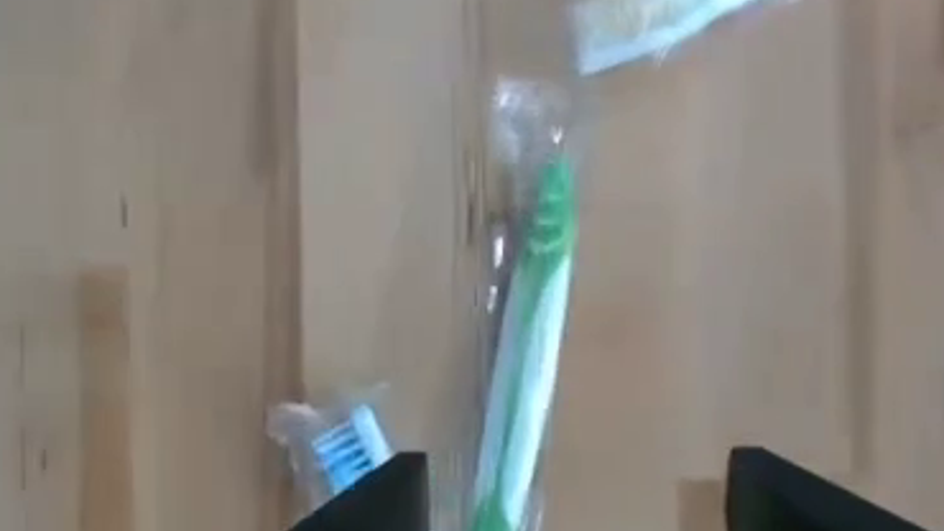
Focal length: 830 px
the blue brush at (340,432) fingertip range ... 9.6 cm
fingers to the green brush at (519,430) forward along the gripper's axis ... 7.2 cm
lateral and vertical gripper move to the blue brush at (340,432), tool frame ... left by 5.1 cm, then down by 3.2 cm
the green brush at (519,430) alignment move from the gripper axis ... left by 1.0 cm, then down by 3.0 cm
